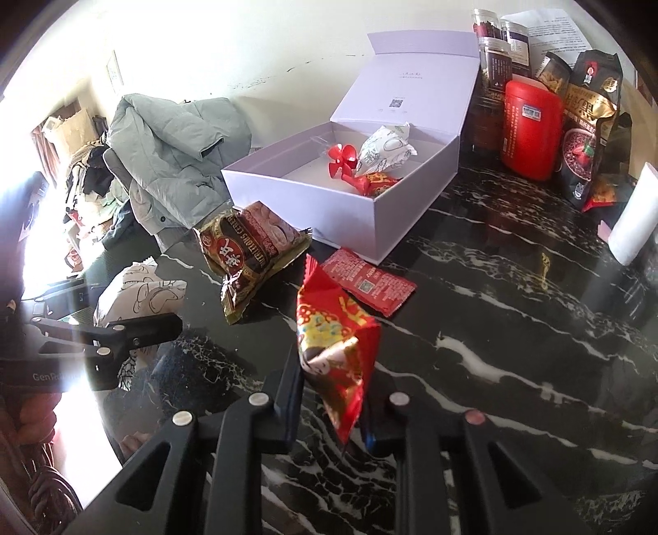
Out of the spot at x=226, y=168 and the spot at x=353, y=373, the one further from the camera is the spot at x=226, y=168.
In the real scene, the spot at x=353, y=373 and the spot at x=297, y=221 are separated by 18.9 centimetres, point to point.
The estimated depth of the spot at x=158, y=222 from the camera is 65.7 centimetres.
The spot at x=452, y=262 sits 19.4 centimetres from the camera.
